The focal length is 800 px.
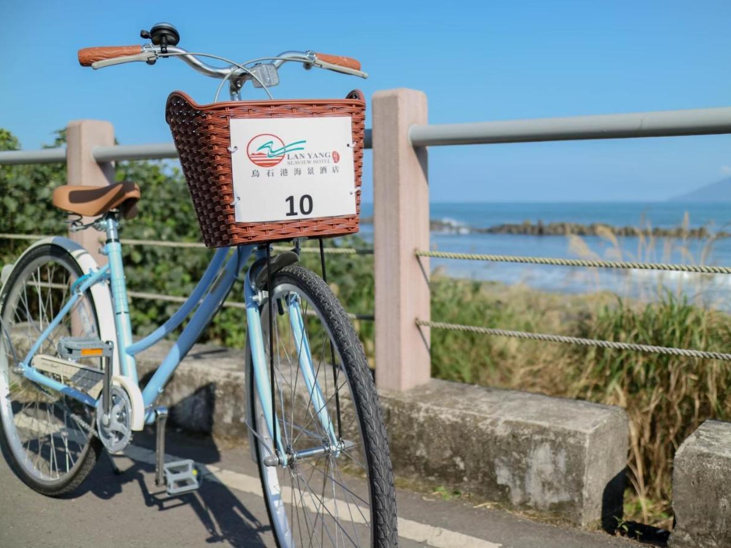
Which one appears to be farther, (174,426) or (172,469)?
(174,426)

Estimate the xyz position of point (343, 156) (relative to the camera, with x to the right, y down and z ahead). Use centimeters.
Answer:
(-7, -36, 243)

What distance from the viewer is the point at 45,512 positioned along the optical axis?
3361 millimetres

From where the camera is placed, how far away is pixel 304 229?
2.39 m

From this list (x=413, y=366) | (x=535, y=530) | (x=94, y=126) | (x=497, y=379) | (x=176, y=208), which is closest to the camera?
(x=535, y=530)

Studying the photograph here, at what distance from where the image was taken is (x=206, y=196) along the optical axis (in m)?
2.41

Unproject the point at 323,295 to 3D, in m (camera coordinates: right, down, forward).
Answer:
(-0.12, 0.06, 2.38)

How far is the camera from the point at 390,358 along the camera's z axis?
12.3 feet

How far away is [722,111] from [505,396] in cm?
152

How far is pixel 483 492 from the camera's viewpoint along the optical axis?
3.33 m

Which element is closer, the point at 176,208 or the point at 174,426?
the point at 174,426

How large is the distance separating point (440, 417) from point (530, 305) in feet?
18.8

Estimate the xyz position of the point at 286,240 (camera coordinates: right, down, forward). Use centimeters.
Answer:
(-25, -11, 251)

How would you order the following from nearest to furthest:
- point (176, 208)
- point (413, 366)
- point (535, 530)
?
1. point (535, 530)
2. point (413, 366)
3. point (176, 208)

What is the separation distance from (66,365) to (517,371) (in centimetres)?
339

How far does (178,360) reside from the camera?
308 centimetres

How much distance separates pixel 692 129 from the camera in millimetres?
2838

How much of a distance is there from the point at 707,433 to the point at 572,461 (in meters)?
0.50

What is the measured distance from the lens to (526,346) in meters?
6.25

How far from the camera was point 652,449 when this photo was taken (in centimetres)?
444

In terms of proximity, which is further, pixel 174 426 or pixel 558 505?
pixel 174 426

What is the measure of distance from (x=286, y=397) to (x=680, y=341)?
101 inches

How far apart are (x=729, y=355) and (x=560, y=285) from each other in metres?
15.1
